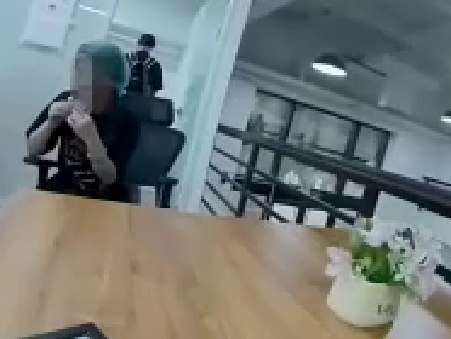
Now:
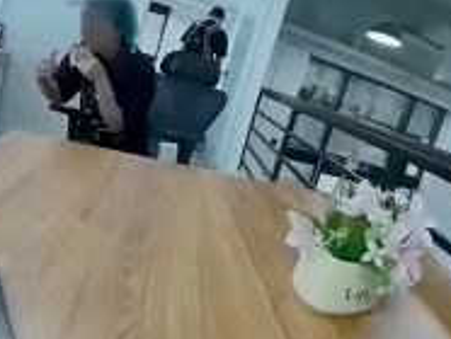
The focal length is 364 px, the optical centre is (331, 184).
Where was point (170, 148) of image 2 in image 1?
[150, 193]
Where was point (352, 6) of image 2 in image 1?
[297, 39]
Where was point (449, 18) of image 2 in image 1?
[389, 46]
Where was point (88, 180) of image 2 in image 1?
[116, 234]
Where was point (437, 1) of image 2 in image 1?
[377, 31]
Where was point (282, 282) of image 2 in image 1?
[318, 305]
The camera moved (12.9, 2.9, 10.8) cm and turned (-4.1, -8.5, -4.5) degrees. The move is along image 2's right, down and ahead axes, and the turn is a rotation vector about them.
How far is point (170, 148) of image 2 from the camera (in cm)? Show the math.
Same point in image 1: (150, 193)
Lens distortion: too large to triangulate
Depth by eye: about 154.9 cm
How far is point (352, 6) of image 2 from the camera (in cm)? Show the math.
Same point in image 1: (297, 39)
Lens distortion: too large to triangulate
Depth by eye: about 543.8 cm
